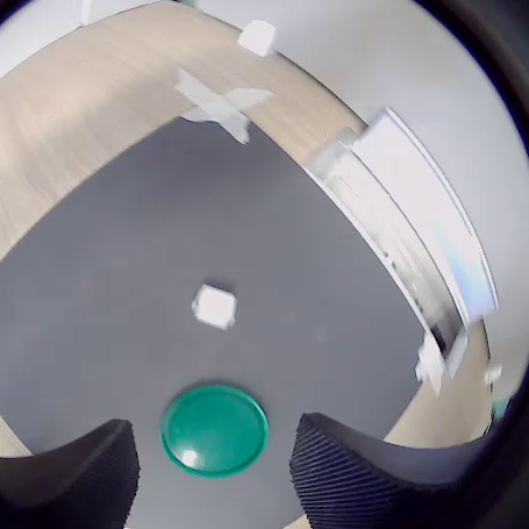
If both sat the same distance from one lamp, which of the white terminal seen at (215, 305) or the green lid seen at (215, 424) would cast the larger shadow?
=> the green lid
If a gripper can open just wide enough to grasp the white terminal seen at (215, 305), can it open wide enough to grasp the green lid seen at (215, 424)?
=> no
